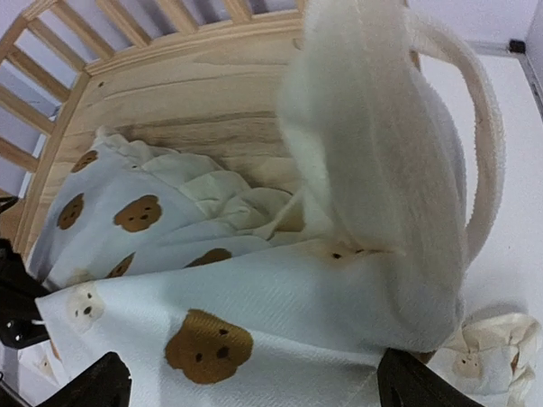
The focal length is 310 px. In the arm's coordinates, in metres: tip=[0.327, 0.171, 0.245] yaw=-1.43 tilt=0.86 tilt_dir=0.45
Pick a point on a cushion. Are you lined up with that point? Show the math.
Cushion: at (243, 315)
Spot straight below the gripper: (265, 367)
Offset right in the picture ≈ -0.008 m
Offset up in the picture ≈ 0.019 m
Picture right, in the arm's axes = (cos(yaw), sin(yaw)) = (cos(-1.43), sin(-1.43)) = (0.140, -0.990)
Picture up, in the arm's axes = (-sin(yaw), cos(yaw)) = (0.990, 0.140)
Move = offset right * picture right + offset up * picture up = -0.008 * (0.140, -0.990) + 0.019 * (0.990, 0.140) = (0.018, 0.011) m
Target = tip + move = (0.327, 0.171) + (0.018, 0.011) = (0.345, 0.182) m
Distance to move = sqrt(0.018^2 + 0.011^2) = 0.021 m
Lined up (within 0.02 m)? 0.021 >= 0.02, so no
